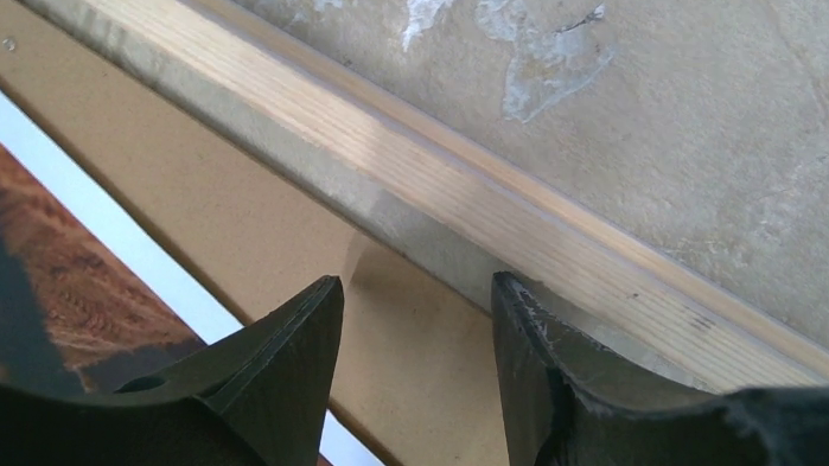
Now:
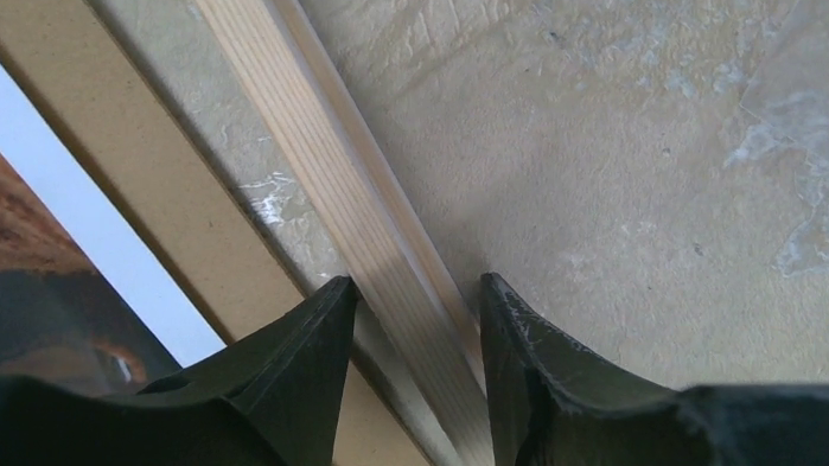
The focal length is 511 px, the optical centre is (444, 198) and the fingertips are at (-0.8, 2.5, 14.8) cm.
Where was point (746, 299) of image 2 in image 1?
[497, 164]
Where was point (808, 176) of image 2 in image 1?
[489, 14]
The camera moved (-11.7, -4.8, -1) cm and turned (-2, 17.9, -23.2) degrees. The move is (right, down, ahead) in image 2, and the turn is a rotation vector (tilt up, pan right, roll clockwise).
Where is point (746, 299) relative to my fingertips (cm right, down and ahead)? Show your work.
Same point in image 1: (497, 164)
Lens distortion: small
Corrected for the turn = (497, 164) rotated by (2, -17.9, 23.2) degrees = (353, 137)
Disparity in x = 353 - 746 = -393 px
Pixels from centre = 353 - 444 = -91 px
Depth = (focal length × move right - pixels from centre × move ahead) / disparity = (511 × (-11.7) - (-91) × (-1)) / (-393) = (-5978.7 - 91) / (-393) = -6069.7 / (-393) = 15.4 cm
Right of the camera = (x - centre x) × depth / focal length = (746 - 444) × 15.4 / 511 = 9.1 cm
Down from the camera = (y - centre y) × depth / focal length = (299 - 198) × 15.4 / 511 = 3.0 cm
From the fingertips = (right, down, depth) - fingertips = (9.1, 3.0, 15.4) - (-0.8, 2.5, 14.8) = (9.9, 0.5, 0.6) cm
Would closing now pinch that exact spot? no
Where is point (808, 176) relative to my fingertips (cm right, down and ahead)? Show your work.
Same point in image 1: (489, 14)
Lens distortion: small
Corrected for the turn = (489, 14) rotated by (2, -17.9, 23.2) degrees = (406, -5)
Disparity in x = 406 - 808 = -402 px
Pixels from centre = 406 - 444 = -38 px
Depth = (focal length × move right - pixels from centre × move ahead) / disparity = (511 × (-11.7) - (-38) × (-1)) / (-402) = (-5978.7 - 38) / (-402) = -6016.7 / (-402) = 15.0 cm
Right of the camera = (x - centre x) × depth / focal length = (808 - 444) × 15.0 / 511 = 10.7 cm
Down from the camera = (y - centre y) × depth / focal length = (176 - 198) × 15.0 / 511 = -0.6 cm
From the fingertips = (right, down, depth) - fingertips = (10.7, -0.6, 15.0) - (-0.8, 2.5, 14.8) = (11.5, -3.1, 0.2) cm
Would closing now pinch that exact spot? no
